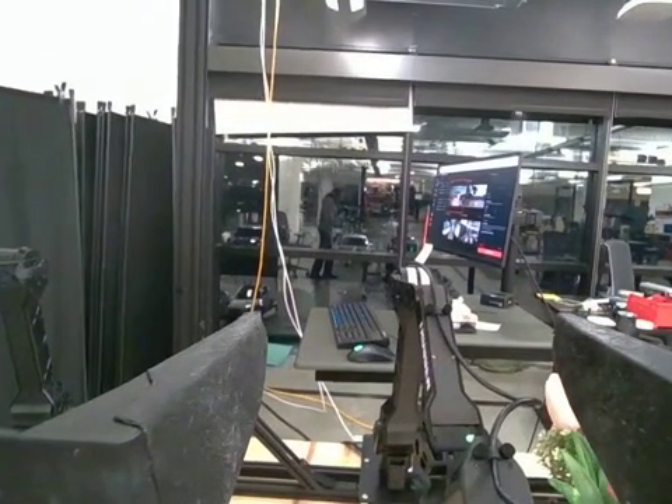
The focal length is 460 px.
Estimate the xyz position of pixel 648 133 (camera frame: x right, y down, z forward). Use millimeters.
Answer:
(2433, -921, 3304)

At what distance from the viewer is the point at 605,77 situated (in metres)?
3.166

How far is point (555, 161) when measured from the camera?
338.4cm

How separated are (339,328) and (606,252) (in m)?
2.694

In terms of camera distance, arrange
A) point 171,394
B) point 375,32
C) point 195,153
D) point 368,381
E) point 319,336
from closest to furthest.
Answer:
1. point 171,394
2. point 195,153
3. point 368,381
4. point 319,336
5. point 375,32

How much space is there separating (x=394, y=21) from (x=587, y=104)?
157.2 cm

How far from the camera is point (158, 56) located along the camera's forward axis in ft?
9.669

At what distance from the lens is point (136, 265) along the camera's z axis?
9.261ft

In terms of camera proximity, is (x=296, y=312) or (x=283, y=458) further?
(x=296, y=312)

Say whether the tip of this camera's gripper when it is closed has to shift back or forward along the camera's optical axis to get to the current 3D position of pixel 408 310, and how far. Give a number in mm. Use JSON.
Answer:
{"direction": "forward", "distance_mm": 492}

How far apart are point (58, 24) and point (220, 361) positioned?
2921 mm

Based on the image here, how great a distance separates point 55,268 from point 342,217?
75.61 inches

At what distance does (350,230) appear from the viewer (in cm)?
358.3

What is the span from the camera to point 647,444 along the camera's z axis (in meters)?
0.071

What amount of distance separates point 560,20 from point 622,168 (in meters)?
1.220

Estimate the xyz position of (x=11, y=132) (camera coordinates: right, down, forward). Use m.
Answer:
(-1.436, -0.532, 2.135)

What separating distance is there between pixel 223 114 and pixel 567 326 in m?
3.736

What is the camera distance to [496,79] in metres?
3.240

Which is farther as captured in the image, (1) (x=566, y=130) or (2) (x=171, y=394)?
(1) (x=566, y=130)

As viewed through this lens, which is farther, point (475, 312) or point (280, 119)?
point (280, 119)

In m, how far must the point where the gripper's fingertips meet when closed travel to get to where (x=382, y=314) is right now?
1.584

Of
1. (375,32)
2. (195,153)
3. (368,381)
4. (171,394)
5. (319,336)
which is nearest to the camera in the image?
(171,394)

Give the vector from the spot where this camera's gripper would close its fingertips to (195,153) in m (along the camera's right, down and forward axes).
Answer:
(-0.238, -0.173, 0.623)

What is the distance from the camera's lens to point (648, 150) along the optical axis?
10.924 ft

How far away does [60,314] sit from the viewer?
2407 mm

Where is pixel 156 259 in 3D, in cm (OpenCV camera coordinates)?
(-112.2, 4.9, 295.5)

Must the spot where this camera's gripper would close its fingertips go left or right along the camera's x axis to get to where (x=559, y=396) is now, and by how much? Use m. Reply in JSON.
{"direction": "right", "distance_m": 0.174}
